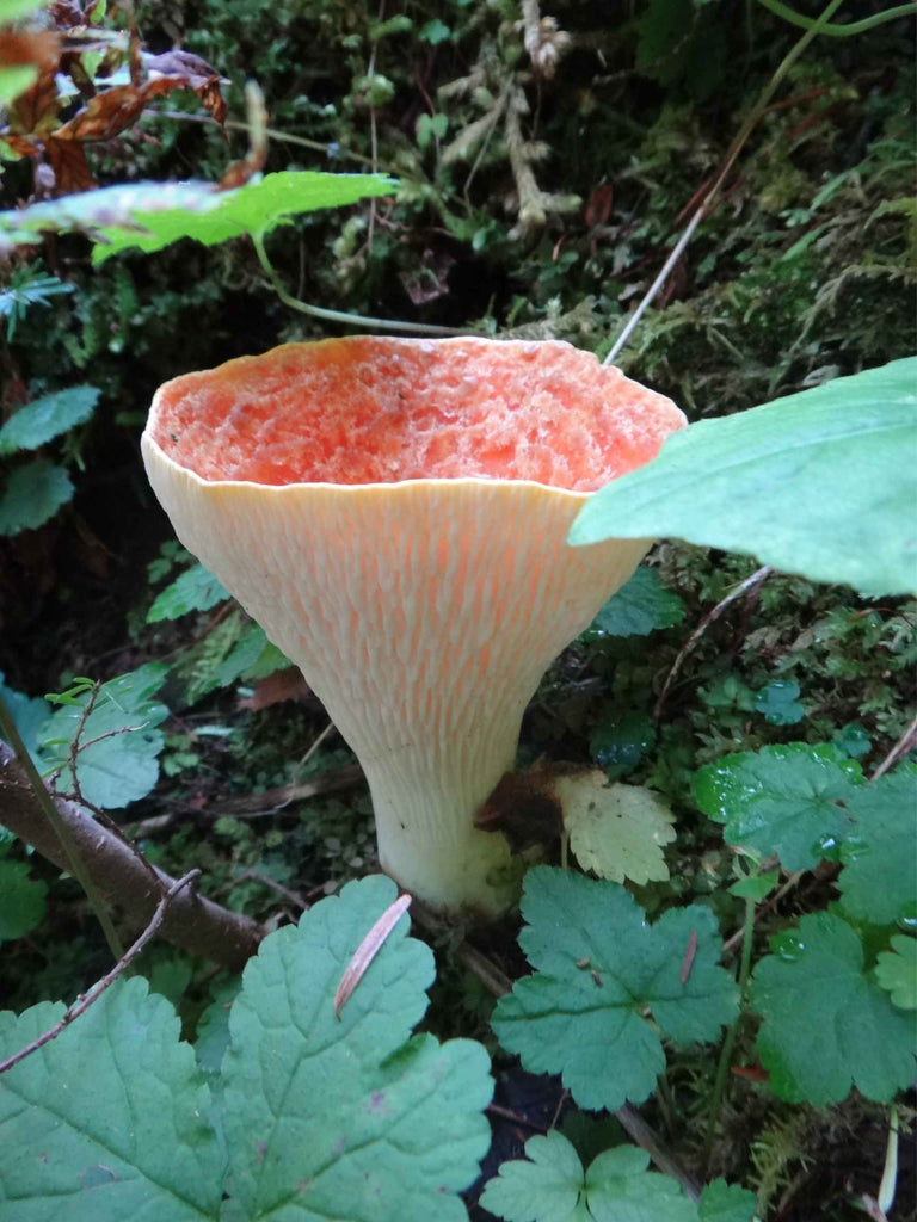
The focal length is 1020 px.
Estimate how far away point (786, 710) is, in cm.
23.7
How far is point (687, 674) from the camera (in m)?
0.26
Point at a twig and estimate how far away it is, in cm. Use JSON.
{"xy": [703, 628], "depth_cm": 25.3}
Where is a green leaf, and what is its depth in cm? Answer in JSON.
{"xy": [610, 986], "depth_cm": 18.5}
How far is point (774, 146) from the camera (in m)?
0.29
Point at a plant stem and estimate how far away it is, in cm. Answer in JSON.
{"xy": [730, 1040], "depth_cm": 18.6}
